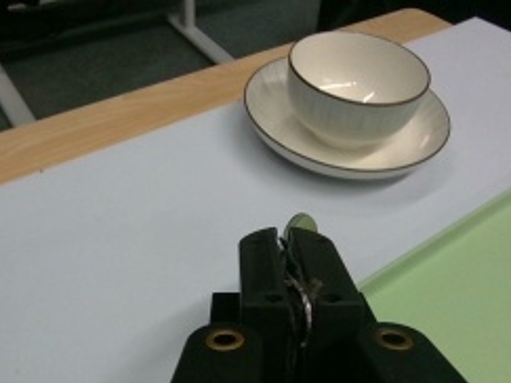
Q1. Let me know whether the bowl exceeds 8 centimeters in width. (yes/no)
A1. Yes.

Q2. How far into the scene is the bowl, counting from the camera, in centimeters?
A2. I'd estimate 40.9 centimeters.

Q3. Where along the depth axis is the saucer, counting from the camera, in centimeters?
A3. About 39.2 centimeters.

